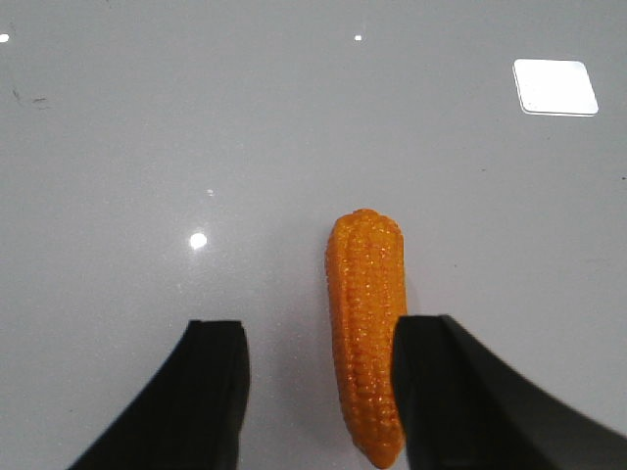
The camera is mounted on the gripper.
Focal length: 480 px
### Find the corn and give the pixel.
(x=364, y=295)

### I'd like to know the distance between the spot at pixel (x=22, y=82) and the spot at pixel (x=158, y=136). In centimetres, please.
My estimate is 13.3 cm.

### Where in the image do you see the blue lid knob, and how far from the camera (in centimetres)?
I can't answer that: there isn't a blue lid knob in the photo.

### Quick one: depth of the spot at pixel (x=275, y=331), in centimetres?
28.9 cm from the camera.

